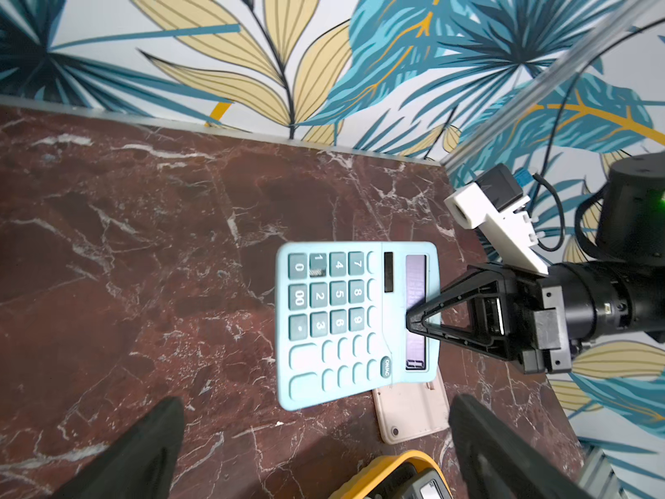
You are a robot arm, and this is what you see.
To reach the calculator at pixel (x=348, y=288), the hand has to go right.
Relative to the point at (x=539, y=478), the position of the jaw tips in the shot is higher.
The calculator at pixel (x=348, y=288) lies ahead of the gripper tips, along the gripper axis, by 126 mm.
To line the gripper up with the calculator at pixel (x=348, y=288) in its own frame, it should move 26 mm right and 41 mm down.
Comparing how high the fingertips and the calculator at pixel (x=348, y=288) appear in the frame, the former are lower.
